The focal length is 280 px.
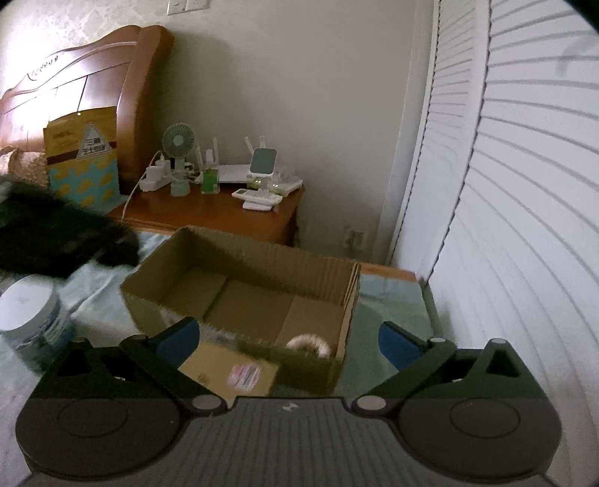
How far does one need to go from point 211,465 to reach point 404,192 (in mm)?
908

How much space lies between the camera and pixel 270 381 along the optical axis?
18.9 centimetres

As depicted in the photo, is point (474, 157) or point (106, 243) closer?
point (106, 243)

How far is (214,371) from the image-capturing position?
0.621ft

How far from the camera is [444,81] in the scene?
19.13 inches

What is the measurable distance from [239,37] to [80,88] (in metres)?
0.67

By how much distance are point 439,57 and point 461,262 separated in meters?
0.59

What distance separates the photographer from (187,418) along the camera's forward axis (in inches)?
1.95

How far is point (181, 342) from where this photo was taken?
10.9 centimetres

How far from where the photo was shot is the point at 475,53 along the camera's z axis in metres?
0.24

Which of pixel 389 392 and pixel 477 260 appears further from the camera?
pixel 477 260

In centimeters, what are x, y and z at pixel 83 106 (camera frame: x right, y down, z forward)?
(-79.1, -58.3, 72.9)

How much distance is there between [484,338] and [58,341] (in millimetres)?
452

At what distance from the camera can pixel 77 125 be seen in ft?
1.86

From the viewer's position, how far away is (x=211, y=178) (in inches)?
29.08

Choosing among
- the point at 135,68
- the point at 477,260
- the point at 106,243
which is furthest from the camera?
the point at 135,68

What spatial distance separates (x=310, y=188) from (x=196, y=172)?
382 millimetres

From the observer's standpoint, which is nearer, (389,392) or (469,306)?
(389,392)

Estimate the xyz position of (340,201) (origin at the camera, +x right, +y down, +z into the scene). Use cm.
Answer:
(16.8, -19.0, 91.6)

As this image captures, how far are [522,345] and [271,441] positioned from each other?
22.6cm

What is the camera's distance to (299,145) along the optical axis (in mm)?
844

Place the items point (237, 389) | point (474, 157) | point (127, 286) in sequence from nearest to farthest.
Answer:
1. point (237, 389)
2. point (127, 286)
3. point (474, 157)

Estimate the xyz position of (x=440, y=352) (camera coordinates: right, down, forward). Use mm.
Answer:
(50, 31, 79)
